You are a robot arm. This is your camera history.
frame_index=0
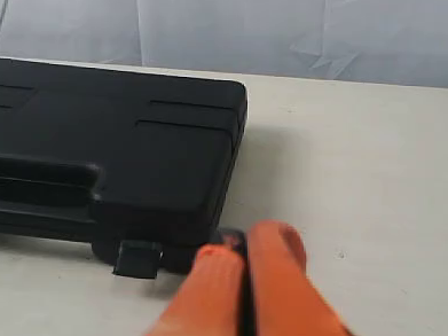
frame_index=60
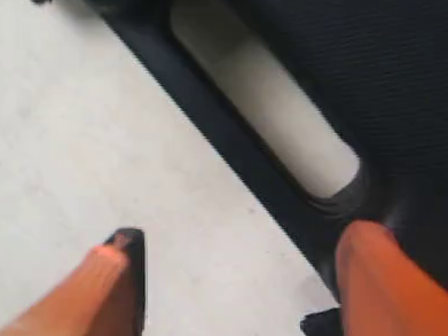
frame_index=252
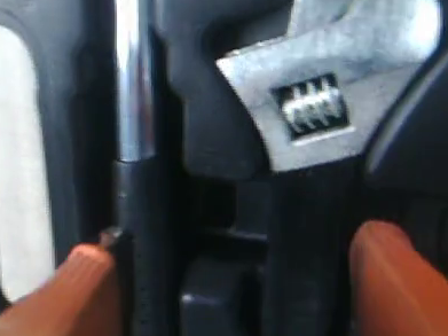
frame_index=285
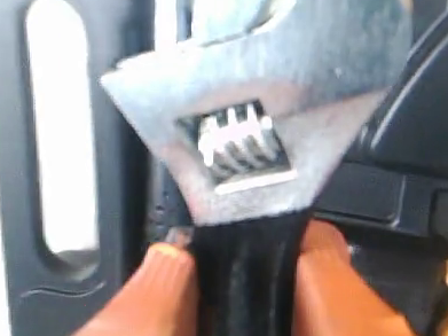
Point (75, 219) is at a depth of 19.6 cm.
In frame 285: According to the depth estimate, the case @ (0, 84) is 17.5 cm from the camera.
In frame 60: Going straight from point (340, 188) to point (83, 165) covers 10.1 cm.
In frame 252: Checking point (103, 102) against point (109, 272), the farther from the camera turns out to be point (103, 102).
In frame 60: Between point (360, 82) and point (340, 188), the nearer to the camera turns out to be point (360, 82).
